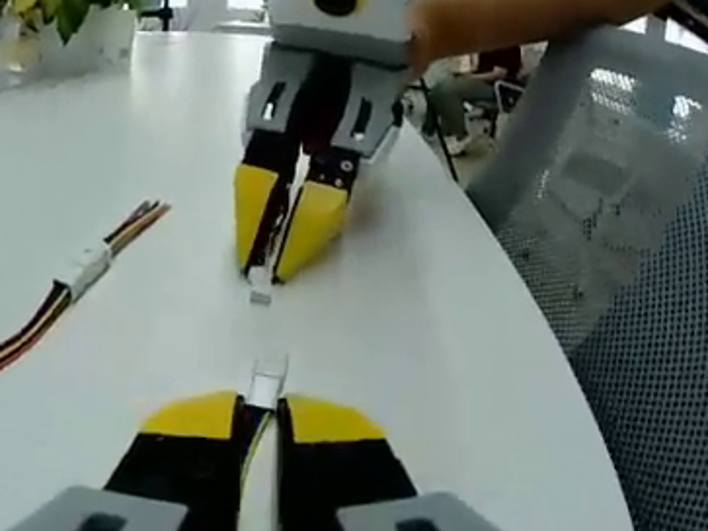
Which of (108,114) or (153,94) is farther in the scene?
(153,94)

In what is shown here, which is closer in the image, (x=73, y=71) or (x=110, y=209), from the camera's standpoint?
(x=110, y=209)

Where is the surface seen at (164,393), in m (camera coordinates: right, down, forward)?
(-0.060, 0.044, 0.122)

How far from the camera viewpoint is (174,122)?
360 millimetres

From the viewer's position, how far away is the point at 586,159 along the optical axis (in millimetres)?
240

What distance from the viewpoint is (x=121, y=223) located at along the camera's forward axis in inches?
7.77

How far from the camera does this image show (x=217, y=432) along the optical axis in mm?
85

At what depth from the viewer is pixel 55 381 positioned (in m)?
0.11

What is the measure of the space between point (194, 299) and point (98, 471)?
0.09m

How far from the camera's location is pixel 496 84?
2800 millimetres

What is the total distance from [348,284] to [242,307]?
5.2 centimetres

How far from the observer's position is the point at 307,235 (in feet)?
0.60

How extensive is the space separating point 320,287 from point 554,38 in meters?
0.28

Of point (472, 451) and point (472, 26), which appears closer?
point (472, 451)

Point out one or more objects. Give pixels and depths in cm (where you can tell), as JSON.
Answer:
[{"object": "small white connector", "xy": [260, 287], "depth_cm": 17.5}, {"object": "grey mesh chair", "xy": [701, 305]}]

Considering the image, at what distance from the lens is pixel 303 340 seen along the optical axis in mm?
158

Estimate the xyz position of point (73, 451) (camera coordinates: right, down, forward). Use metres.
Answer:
(-0.078, 0.060, 0.093)

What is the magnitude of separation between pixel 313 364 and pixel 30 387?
102 millimetres
